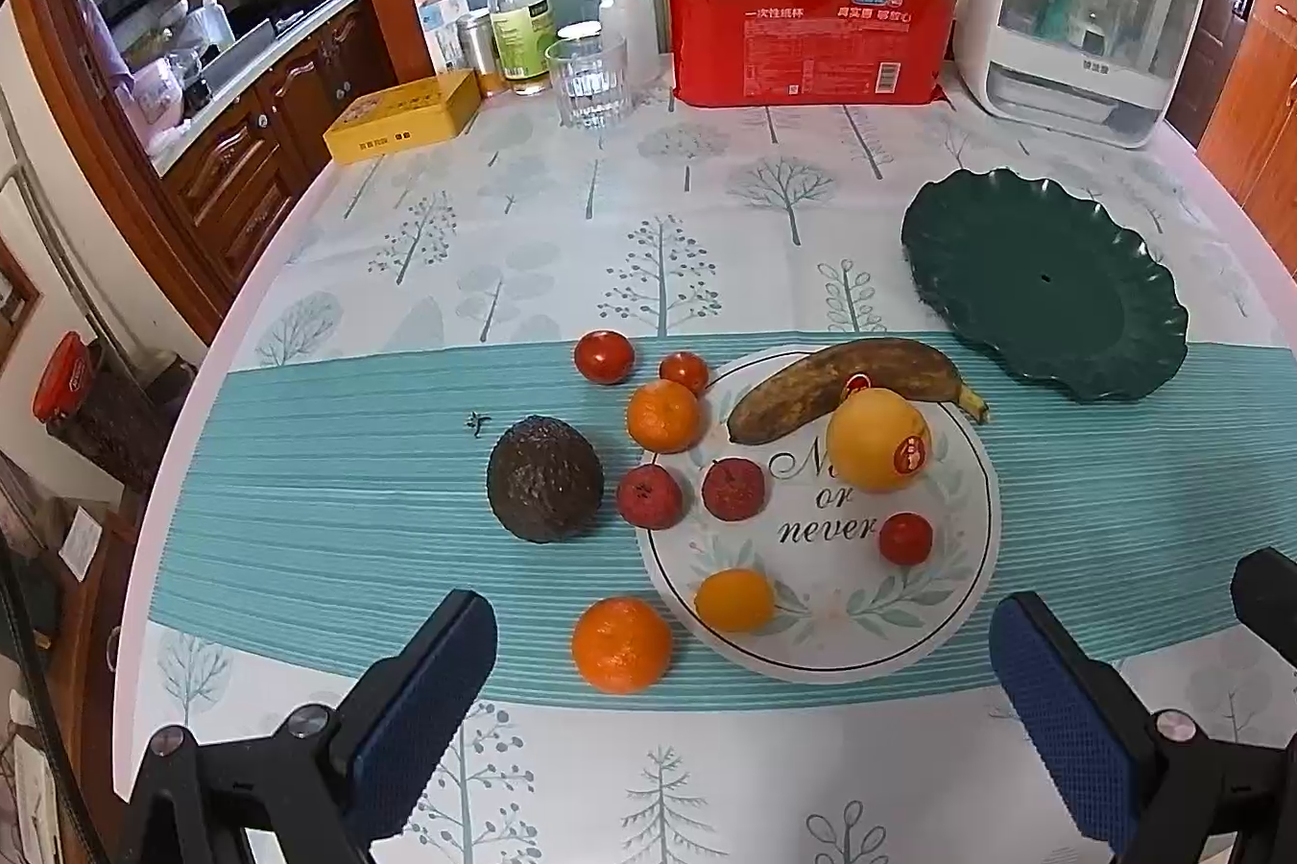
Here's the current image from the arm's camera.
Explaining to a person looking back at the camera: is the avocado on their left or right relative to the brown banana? right
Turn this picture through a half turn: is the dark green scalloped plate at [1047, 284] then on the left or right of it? left
